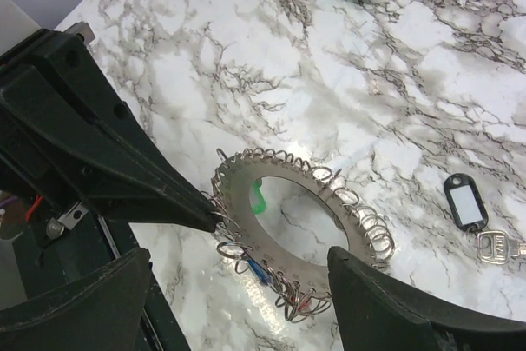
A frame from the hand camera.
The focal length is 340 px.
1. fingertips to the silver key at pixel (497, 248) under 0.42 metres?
Yes
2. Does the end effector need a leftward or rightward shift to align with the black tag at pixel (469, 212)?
Right
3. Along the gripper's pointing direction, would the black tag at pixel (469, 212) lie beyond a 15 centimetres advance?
No
